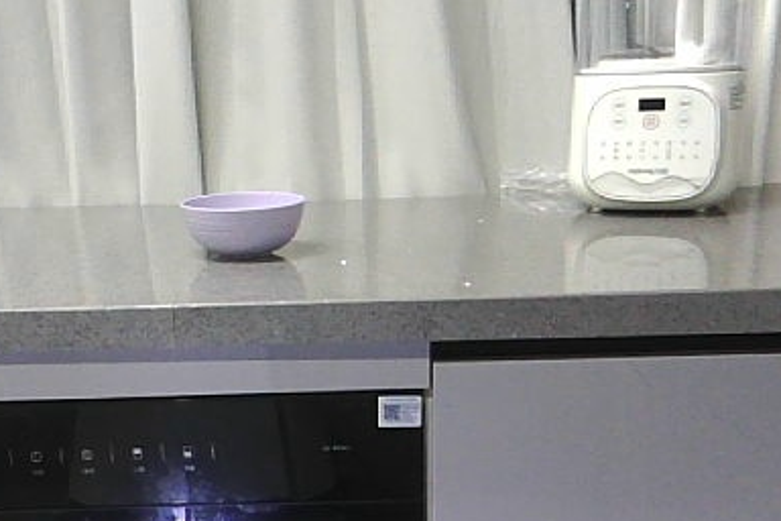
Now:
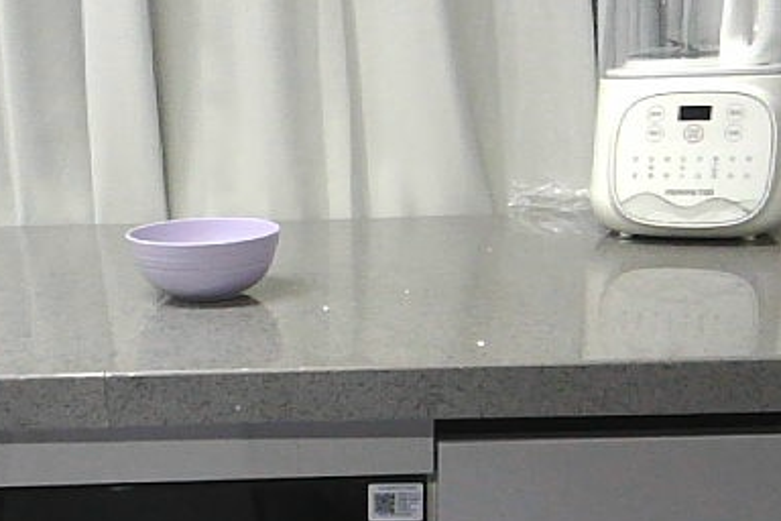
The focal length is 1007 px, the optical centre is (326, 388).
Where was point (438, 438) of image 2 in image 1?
[433, 359]
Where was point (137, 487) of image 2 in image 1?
[195, 398]
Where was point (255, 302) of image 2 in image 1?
[283, 259]
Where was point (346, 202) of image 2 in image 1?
[359, 185]
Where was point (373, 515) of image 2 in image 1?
[382, 422]
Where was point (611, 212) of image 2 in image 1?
[584, 189]
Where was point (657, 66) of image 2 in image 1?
[623, 65]
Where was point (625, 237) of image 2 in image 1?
[597, 211]
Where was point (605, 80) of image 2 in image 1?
[578, 77]
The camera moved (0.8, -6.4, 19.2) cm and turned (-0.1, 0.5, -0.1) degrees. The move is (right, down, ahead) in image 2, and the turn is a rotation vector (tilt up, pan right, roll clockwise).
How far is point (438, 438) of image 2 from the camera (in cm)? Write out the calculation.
Match in image 1: (433, 359)
Lens distortion: small
With the camera's turn undone = (433, 359) rotated by (0.1, -0.5, 0.1) degrees = (424, 357)
Parallax in y = 357 - 438 = -81 px
Pixels from centre = 357 - 388 = -31 px
Depth = (focal length · move down - pixels from centre · move ahead) / parallax = (1007 · (-6.4) - (-31) · 19.2) / (-81) = (-6444.8 - (-595.2)) / (-81) = -5849.6 / (-81) = 72.2 cm
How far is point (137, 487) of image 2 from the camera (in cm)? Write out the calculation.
Match in image 1: (195, 398)
Lens distortion: small
With the camera's turn undone = (195, 398) rotated by (0.1, -0.5, 0.1) degrees = (186, 396)
Parallax in y = 396 - 487 = -91 px
Pixels from centre = 396 - 388 = 8 px
Depth = (focal length · move down - pixels from centre · move ahead) / parallax = (1007 · (-6.4) - 8 · 19.2) / (-91) = (-6444.8 - 153.6) / (-91) = -6598.4 / (-91) = 72.5 cm
